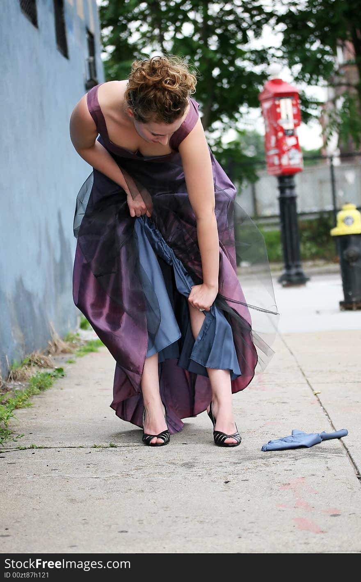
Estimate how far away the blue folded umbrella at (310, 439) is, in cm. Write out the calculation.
Edges: (265, 444), (348, 434)
Real size ≈ 34.8 cm
Apparent size = √((348 - 265)² + (444 - 434)²) = 84 px
Focal length ≈ 710 px
Depth = focal length × real size / apparent size = 710 × 34.8 / 84 = 294.1 cm
